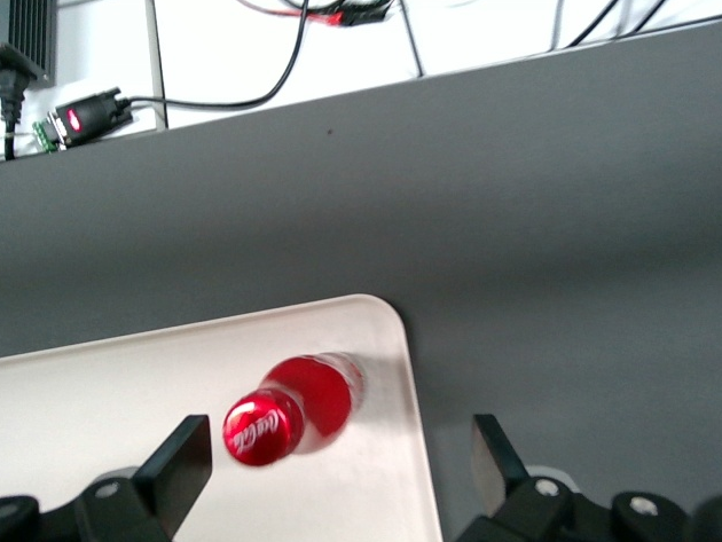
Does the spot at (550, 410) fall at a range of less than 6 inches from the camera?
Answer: no
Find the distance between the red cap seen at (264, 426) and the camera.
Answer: approximately 6.4 inches
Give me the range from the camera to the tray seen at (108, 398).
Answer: approximately 13.6 inches
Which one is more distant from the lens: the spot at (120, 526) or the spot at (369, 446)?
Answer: the spot at (369, 446)
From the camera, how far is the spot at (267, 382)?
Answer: approximately 8.2 inches
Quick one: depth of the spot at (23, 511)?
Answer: approximately 3.7 inches
